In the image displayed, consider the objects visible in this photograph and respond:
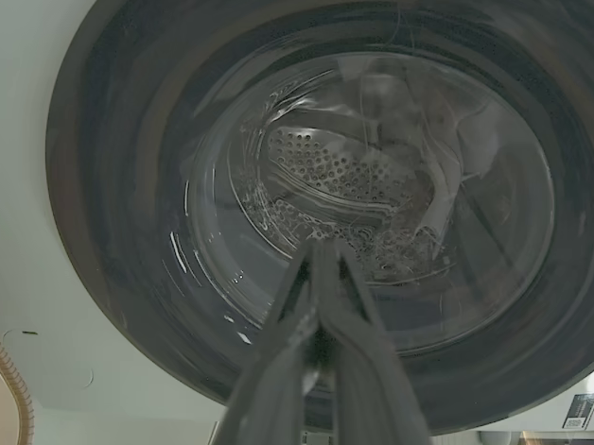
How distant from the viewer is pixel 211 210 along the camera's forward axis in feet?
1.365

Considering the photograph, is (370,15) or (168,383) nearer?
(370,15)

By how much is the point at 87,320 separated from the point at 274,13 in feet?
1.330

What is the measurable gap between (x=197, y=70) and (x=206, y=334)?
26.0 cm

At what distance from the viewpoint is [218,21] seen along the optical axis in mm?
314

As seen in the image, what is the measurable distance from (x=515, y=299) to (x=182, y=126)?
12.99 inches

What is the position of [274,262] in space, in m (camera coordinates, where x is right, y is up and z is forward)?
(-0.021, -0.041, 0.470)

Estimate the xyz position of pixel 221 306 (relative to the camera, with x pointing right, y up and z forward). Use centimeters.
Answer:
(-7.3, -8.5, 46.1)

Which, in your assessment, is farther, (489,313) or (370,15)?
(489,313)

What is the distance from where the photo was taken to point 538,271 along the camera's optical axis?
15.50 inches

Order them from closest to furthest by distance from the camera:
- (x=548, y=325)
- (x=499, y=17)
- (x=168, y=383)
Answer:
(x=499, y=17) → (x=548, y=325) → (x=168, y=383)

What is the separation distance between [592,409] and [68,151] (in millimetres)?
561

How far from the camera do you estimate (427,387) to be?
1.516ft

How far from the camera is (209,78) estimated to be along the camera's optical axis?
0.340 metres

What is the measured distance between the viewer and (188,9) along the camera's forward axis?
0.310 m

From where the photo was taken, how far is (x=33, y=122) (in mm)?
399

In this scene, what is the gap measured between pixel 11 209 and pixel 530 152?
47.6 centimetres

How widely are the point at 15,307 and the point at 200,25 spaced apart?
0.421 metres

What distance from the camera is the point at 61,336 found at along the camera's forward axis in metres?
0.560

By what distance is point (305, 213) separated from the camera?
0.444 m

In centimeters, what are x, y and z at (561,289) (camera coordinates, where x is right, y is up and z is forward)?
(22.8, -5.8, 38.4)

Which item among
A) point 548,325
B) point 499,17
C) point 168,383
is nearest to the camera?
point 499,17
